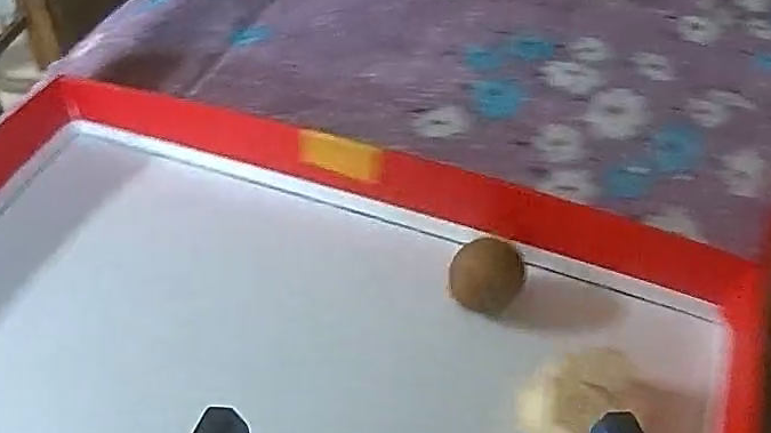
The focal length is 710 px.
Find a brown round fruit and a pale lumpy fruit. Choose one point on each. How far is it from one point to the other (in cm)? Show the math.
Brown round fruit: at (487, 281), depth: about 19.6 cm
Pale lumpy fruit: at (579, 398), depth: about 17.0 cm
Gap across the image: about 3.5 cm
Depth gap = 19.6 - 17.0 = 2.6 cm
Straight-line distance = sqrt(gap across the image^2 + depth gap^2) = sqrt(3.5^2 + 2.6^2) = 4.4 cm
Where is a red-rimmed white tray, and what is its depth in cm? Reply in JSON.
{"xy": [335, 157], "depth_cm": 22.0}
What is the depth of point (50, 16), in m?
1.057
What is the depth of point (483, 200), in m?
0.208
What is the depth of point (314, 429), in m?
0.180
